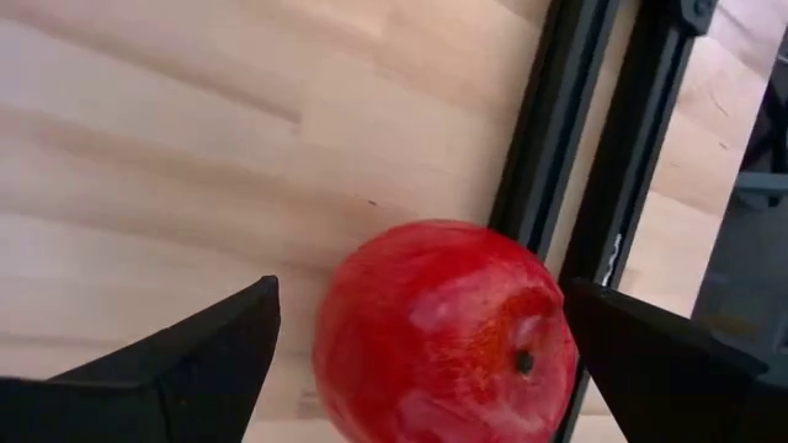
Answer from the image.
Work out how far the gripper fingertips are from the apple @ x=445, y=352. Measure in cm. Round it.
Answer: 2 cm.
